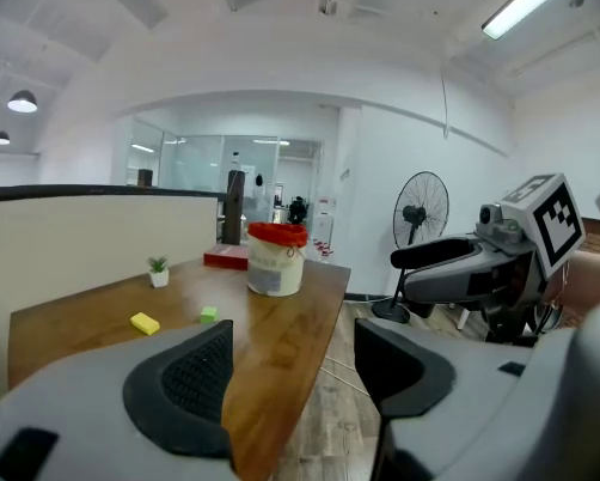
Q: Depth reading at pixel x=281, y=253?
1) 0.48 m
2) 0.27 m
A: 1)
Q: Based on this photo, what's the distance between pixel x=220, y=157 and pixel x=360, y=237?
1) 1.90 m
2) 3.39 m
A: 2)
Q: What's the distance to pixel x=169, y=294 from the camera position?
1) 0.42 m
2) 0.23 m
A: 1)
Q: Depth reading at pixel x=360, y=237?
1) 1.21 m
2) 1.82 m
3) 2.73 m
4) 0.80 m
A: 2)
